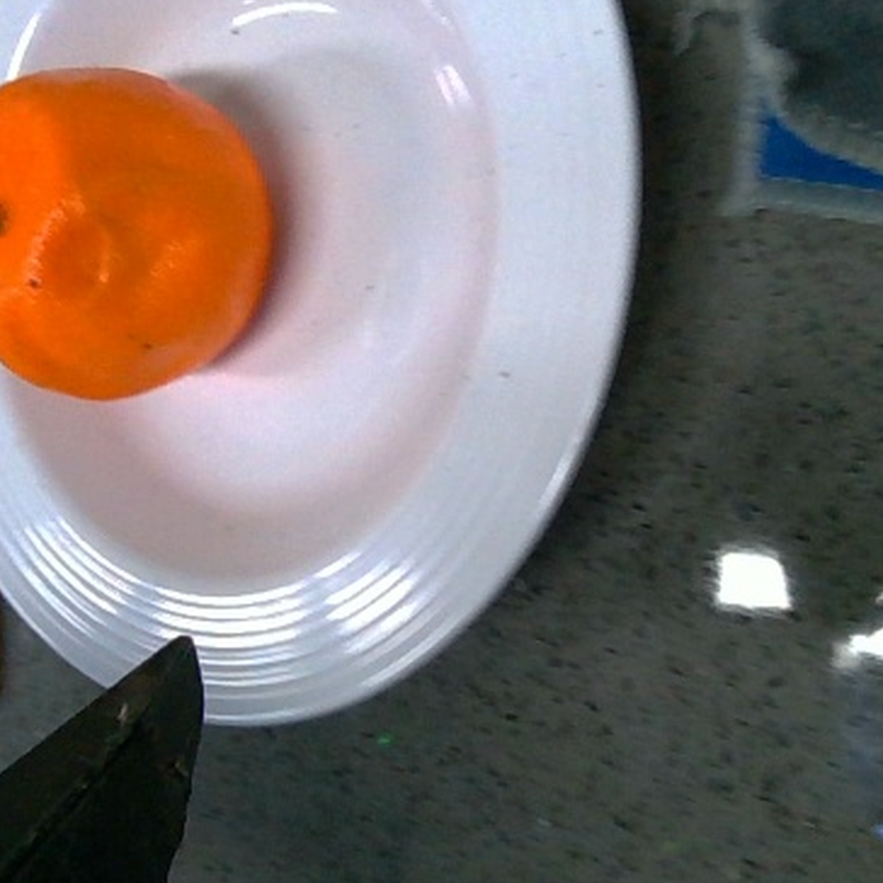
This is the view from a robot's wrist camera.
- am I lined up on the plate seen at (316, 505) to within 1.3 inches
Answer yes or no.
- No.
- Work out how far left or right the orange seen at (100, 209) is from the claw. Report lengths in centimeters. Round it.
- Left by 9 centimeters.
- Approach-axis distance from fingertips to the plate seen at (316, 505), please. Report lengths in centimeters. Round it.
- 11 centimeters.
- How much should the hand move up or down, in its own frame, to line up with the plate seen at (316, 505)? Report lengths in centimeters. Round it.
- Down by 5 centimeters.
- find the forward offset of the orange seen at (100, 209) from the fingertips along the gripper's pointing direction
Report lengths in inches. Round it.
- 5 inches.
